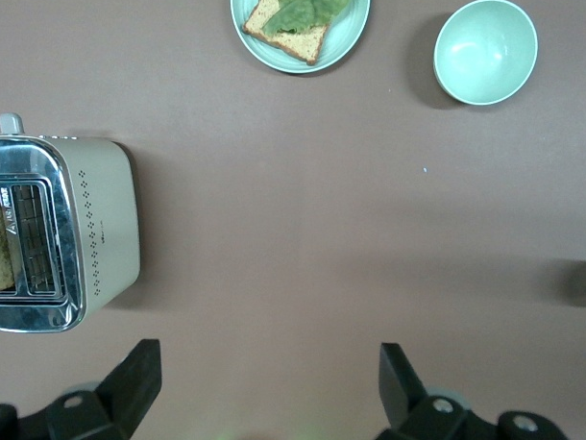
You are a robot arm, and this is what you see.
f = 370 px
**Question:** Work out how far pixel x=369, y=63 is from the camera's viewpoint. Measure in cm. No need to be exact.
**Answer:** Close to 56 cm.

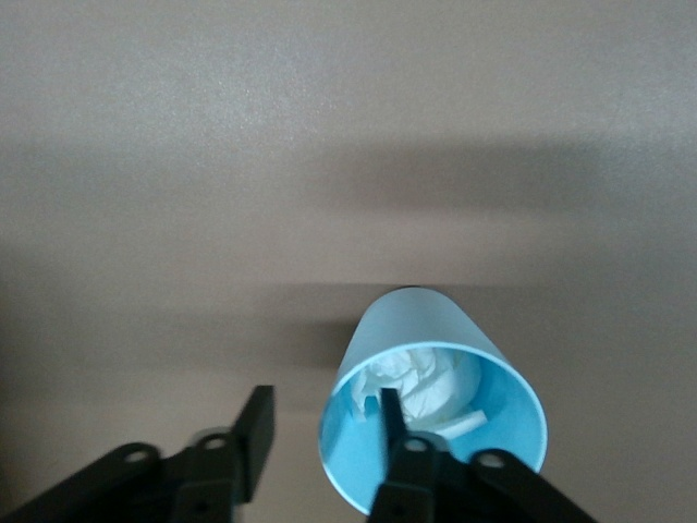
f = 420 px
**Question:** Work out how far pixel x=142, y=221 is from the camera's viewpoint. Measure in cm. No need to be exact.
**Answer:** Close to 21 cm.

